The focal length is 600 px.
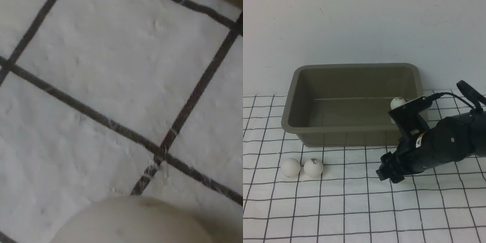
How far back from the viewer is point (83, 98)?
0.521 ft

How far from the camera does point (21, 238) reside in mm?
151

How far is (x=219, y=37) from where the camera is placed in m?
0.164

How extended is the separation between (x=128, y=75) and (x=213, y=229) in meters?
0.046

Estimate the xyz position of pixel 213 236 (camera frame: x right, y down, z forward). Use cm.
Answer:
(2.4, 3.0, 15.5)

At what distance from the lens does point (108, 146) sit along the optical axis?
156mm

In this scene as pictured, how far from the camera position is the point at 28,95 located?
159 mm

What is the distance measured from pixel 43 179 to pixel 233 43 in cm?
6.3

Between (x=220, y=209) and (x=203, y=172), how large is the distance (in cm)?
1.0

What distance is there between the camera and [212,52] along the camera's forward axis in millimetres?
164

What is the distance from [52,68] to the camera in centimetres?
16.1

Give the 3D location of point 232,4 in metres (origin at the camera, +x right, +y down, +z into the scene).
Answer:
(0.029, -0.031, 0.163)

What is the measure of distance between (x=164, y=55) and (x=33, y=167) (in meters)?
0.046

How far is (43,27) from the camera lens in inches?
6.41

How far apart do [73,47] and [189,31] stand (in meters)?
0.032

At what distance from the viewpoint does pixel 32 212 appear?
153 mm

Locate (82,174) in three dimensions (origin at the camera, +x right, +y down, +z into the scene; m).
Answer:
(-0.010, 0.014, 0.155)

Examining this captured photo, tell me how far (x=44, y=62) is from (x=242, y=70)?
53 millimetres
